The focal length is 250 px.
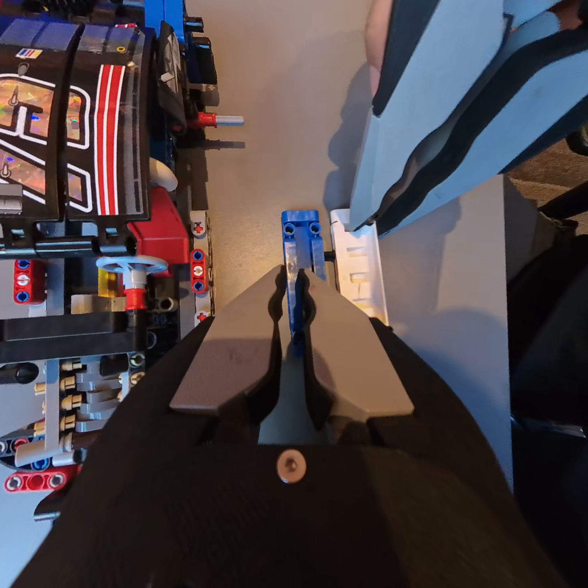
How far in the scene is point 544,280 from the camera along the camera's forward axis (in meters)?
0.215

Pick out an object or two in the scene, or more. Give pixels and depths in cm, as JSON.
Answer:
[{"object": "bench", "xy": [270, 127], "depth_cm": 16.3}, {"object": "part-built lego car", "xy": [95, 197], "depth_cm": 7.9}]

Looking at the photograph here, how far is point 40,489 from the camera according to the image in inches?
4.06

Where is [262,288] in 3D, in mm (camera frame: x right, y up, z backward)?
(-14, 2, -111)

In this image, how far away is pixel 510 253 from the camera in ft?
0.769

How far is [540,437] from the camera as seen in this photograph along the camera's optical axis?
175mm

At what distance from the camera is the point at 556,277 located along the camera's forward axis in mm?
209

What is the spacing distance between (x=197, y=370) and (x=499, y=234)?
0.703 ft

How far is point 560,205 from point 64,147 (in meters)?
0.596

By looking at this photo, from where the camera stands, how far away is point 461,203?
17.6 centimetres

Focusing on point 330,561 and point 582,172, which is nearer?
point 330,561

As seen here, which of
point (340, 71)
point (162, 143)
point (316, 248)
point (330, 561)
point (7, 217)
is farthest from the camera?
point (340, 71)

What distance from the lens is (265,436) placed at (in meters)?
0.144

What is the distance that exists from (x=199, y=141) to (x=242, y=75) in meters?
0.056

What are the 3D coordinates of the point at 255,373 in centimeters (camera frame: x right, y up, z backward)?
(-1.1, -2.4, -7.3)

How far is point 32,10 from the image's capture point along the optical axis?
9.8 cm

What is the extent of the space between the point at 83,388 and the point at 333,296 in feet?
0.380
